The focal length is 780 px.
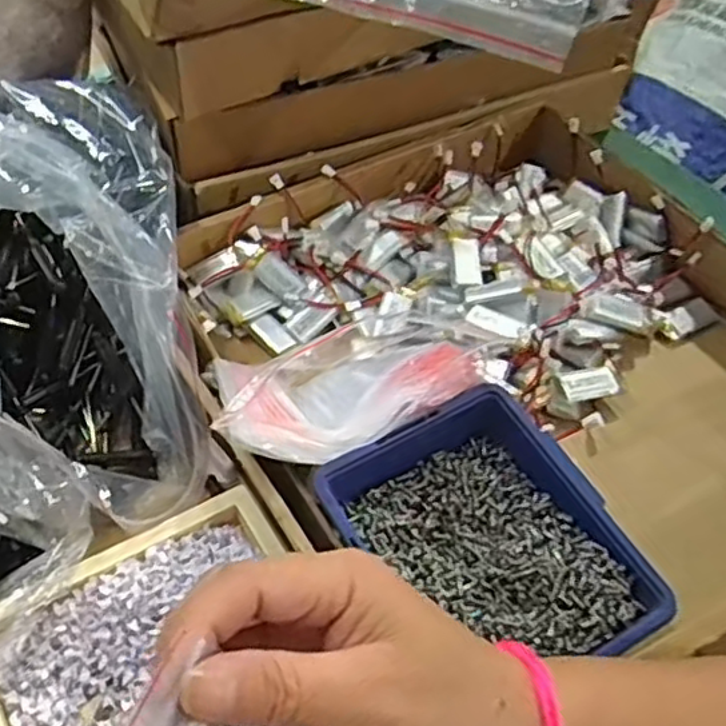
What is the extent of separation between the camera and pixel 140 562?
403mm

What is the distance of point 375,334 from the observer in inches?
21.08

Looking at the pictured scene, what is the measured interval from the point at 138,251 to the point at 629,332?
0.320m

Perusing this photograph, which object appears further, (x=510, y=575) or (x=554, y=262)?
(x=554, y=262)

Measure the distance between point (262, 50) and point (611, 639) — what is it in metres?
0.406

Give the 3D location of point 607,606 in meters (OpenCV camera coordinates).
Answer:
(0.111, 0.115, 0.399)

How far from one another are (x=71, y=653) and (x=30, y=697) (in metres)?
0.027

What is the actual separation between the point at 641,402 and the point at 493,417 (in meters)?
0.136

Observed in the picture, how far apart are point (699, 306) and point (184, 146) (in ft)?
1.219

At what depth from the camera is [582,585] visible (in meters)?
0.404

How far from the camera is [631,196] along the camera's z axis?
0.600 m

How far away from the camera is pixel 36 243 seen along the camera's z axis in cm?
43.9

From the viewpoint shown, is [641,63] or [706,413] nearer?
[706,413]

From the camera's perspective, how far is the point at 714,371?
550 millimetres

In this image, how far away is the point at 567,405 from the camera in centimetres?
50.8

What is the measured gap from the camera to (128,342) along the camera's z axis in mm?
442

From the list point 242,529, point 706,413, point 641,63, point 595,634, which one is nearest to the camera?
point 595,634

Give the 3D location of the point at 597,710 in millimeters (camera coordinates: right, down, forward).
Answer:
(75, 115, 281)

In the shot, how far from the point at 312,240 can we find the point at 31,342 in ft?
0.659

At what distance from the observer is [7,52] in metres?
0.531

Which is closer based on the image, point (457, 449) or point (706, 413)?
point (457, 449)

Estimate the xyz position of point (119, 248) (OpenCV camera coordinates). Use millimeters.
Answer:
(-140, -65, 429)

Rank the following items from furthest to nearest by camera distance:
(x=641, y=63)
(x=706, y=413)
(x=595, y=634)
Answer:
(x=641, y=63), (x=706, y=413), (x=595, y=634)
